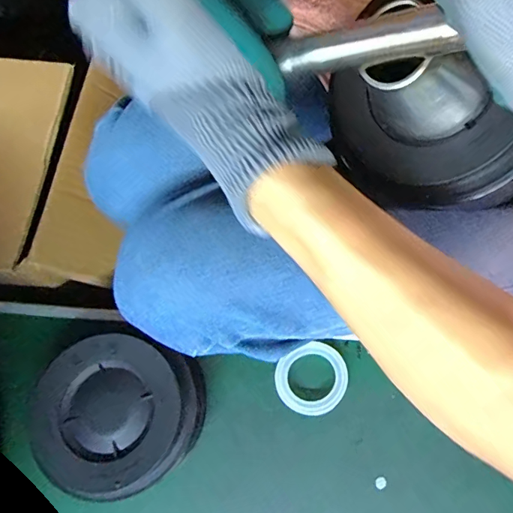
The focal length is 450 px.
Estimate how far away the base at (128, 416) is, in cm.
34.8
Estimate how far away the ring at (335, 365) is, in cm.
36.8
